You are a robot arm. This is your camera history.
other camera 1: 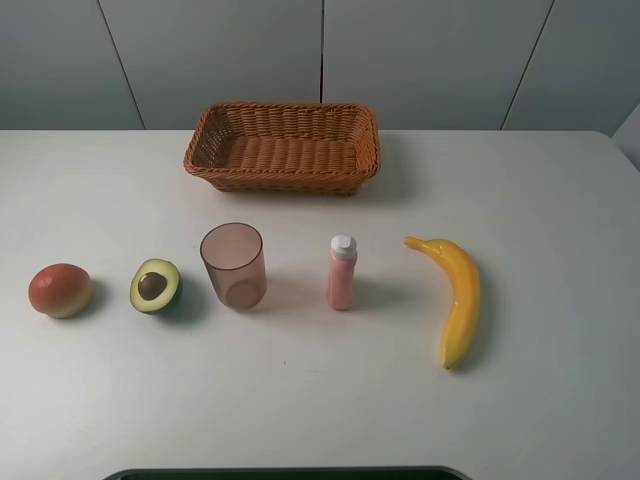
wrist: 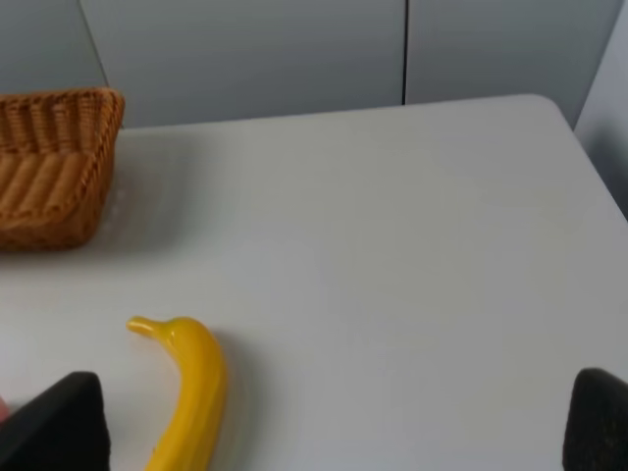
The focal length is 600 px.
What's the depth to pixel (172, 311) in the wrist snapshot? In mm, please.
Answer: 495
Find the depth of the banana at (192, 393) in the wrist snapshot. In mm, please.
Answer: 408
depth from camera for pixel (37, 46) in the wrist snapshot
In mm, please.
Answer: 714
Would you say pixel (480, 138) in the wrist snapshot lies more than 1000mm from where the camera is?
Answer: no
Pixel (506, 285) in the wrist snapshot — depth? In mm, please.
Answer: 498
